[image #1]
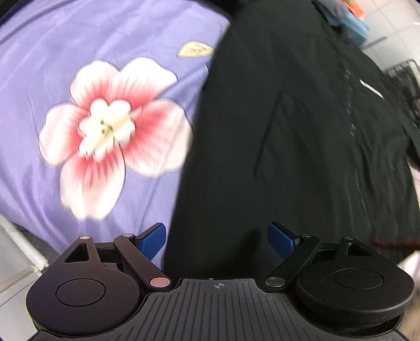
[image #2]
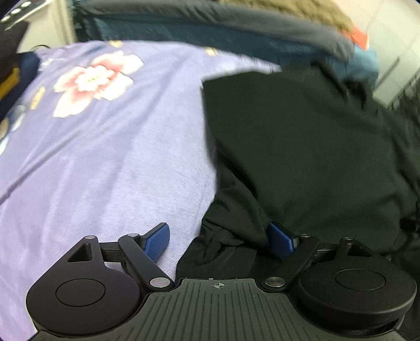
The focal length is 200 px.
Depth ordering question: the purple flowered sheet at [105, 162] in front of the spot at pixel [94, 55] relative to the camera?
yep
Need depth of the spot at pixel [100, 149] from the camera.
about 18.3 centimeters
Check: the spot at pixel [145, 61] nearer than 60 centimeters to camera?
yep
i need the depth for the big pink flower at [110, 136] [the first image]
about 14.1 centimeters
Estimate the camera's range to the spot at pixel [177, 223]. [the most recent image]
about 16.4 centimeters
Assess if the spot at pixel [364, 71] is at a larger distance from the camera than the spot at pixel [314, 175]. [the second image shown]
yep
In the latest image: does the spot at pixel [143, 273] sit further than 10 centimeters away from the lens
nope
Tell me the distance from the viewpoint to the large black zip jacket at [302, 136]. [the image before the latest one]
about 21.0 centimeters
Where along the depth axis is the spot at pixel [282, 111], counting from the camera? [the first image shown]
about 20.6 centimeters
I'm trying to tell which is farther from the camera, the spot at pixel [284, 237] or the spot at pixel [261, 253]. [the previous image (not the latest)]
the spot at pixel [261, 253]
